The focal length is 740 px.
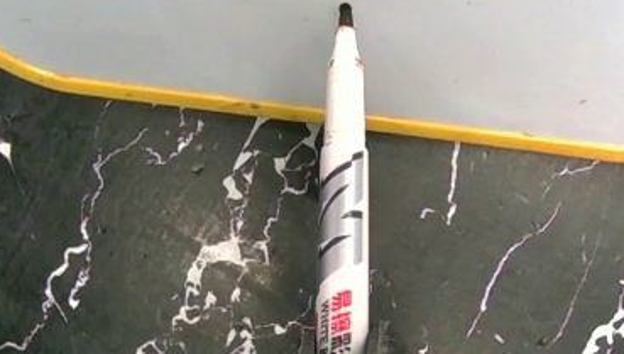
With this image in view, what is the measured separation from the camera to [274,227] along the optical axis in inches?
9.34

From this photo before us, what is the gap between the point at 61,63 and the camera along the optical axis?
204 millimetres

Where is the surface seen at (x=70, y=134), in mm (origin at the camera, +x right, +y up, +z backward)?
(-74, 12, -237)

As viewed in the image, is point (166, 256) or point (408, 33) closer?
point (408, 33)

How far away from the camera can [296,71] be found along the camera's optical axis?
7.65 inches

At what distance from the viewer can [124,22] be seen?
0.188 m

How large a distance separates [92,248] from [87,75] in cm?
6.1

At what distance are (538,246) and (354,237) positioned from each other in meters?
0.115

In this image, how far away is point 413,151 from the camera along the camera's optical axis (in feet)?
0.765

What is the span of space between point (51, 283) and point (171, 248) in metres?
0.040

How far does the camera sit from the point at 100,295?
241 mm

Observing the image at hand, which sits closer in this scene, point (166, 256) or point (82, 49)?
point (82, 49)

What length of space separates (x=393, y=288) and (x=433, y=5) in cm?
10.2

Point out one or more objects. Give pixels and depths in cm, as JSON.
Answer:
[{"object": "white marker", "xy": [342, 266], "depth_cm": 13.9}]

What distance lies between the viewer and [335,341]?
0.133m

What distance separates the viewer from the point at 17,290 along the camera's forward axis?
0.242 metres

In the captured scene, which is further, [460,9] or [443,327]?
[443,327]

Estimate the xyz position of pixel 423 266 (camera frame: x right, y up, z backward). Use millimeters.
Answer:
(37, -29, -237)
